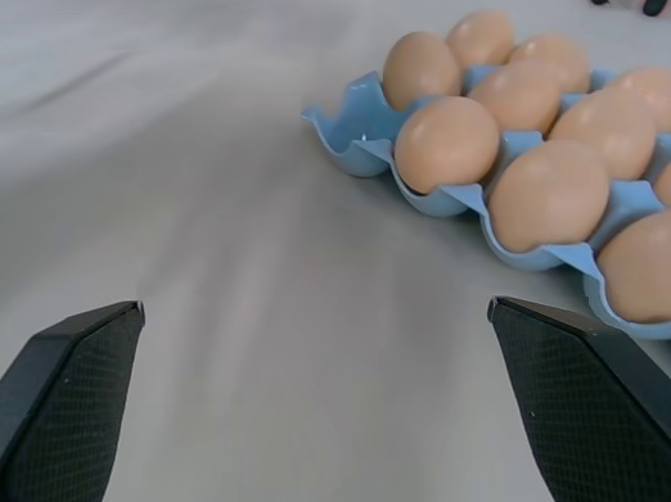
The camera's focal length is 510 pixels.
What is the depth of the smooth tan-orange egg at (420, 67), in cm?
26.2
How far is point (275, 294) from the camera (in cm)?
21.1
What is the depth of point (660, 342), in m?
0.194
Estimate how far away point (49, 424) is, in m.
0.064
